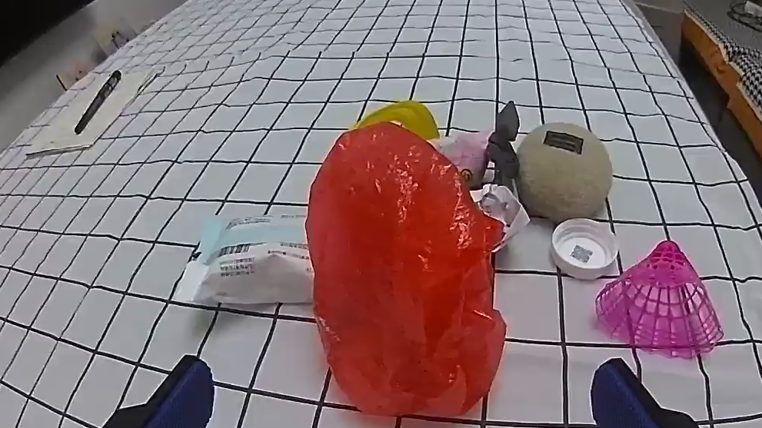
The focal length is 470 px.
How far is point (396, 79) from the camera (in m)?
0.447
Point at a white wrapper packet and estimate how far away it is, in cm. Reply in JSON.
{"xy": [248, 256], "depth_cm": 24.1}
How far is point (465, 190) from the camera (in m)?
0.163
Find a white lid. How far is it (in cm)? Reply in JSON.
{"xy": [583, 247], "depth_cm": 27.4}
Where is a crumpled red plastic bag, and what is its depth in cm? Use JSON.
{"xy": [403, 274], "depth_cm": 16.2}
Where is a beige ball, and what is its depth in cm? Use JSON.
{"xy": [565, 170], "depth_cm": 27.3}
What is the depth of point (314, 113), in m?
0.415
